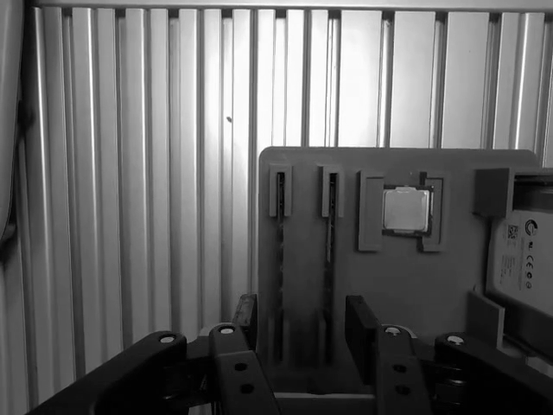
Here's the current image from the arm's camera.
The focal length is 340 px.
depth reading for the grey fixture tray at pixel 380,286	0.257 metres
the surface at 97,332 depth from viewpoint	0.270 metres
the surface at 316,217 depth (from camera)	0.251 metres
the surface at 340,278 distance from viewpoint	0.256 metres
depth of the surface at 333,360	0.246 metres
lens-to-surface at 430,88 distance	0.251 metres
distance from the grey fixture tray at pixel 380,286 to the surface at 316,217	0.072 metres
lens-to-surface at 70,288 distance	0.267 metres
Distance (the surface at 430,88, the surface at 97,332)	0.319 metres
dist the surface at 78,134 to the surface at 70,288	0.120 metres
